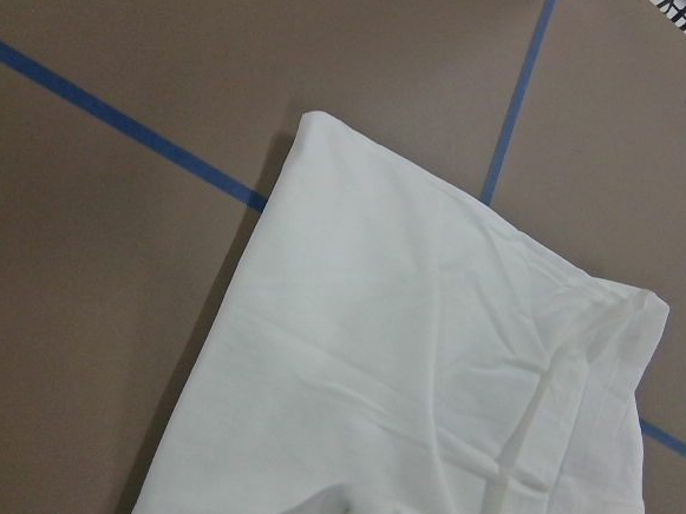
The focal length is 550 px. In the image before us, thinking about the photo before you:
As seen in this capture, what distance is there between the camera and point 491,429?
36.9cm

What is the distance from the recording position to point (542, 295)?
0.412m

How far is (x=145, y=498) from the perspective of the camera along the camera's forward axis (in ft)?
0.905

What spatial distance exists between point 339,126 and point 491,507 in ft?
0.887

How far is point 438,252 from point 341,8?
18.5 centimetres

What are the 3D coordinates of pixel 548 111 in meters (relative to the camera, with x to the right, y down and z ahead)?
(0.170, -0.121, 0.456)

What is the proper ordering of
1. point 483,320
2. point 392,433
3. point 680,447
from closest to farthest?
1. point 392,433
2. point 483,320
3. point 680,447

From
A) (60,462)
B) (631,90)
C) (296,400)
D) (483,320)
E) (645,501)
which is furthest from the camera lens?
(631,90)

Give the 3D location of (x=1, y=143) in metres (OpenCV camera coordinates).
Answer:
(-0.173, -0.058, 0.279)

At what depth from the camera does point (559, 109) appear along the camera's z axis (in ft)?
1.517

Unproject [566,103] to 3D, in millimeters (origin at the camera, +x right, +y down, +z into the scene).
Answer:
(190, -131, 467)

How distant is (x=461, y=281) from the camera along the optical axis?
15.11 inches

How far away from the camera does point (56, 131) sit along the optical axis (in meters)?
0.291

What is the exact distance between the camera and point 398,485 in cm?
33.3

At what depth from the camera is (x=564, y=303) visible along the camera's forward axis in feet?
1.374

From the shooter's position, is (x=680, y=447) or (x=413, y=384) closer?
(x=413, y=384)

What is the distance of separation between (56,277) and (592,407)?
1.201ft

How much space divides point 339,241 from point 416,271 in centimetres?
5.9

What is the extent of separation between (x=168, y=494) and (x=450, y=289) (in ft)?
0.706

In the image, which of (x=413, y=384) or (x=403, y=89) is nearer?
(x=413, y=384)

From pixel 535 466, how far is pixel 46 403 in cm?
30.8

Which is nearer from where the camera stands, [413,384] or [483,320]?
[413,384]

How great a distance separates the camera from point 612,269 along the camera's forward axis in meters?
0.449
